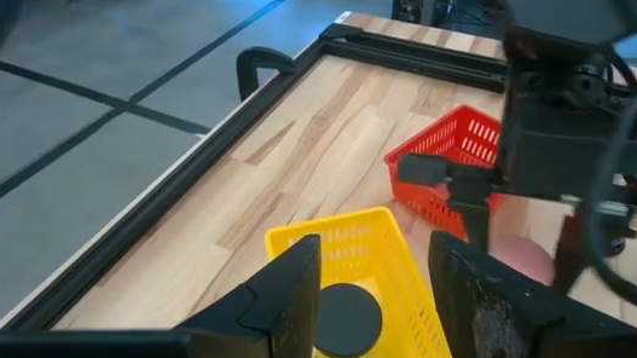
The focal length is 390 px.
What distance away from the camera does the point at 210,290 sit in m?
0.36

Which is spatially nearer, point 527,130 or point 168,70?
point 527,130

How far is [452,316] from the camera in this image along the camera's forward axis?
86 millimetres

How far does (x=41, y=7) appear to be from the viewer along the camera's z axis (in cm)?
311.3

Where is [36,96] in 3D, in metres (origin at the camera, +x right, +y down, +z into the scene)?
(-1.531, -0.451, 2.221)

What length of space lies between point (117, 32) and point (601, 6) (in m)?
3.17

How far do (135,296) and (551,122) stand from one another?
0.35 meters

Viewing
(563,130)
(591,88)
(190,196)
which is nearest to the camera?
(563,130)

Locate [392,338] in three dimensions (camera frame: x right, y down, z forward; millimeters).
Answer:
(62, 133, 321)

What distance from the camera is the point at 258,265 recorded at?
380mm

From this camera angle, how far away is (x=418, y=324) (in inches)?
11.88

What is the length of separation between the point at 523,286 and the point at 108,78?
2.67 metres

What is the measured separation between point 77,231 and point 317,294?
5.592 feet

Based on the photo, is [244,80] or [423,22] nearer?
[244,80]

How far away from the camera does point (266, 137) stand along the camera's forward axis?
20.53 inches

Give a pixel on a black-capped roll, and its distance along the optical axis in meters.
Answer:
(343, 339), 0.222 meters

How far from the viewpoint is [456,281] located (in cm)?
8.4

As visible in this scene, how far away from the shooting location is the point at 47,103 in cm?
217.0

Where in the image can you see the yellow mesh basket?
[380, 232]
